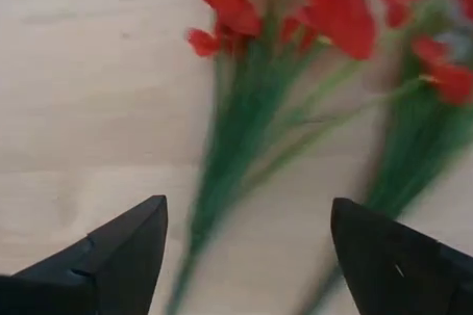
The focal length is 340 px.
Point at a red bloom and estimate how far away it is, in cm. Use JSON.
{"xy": [453, 77], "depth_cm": 15.9}
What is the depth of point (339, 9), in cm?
14.7
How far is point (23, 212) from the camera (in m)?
0.22
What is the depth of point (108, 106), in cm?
20.5
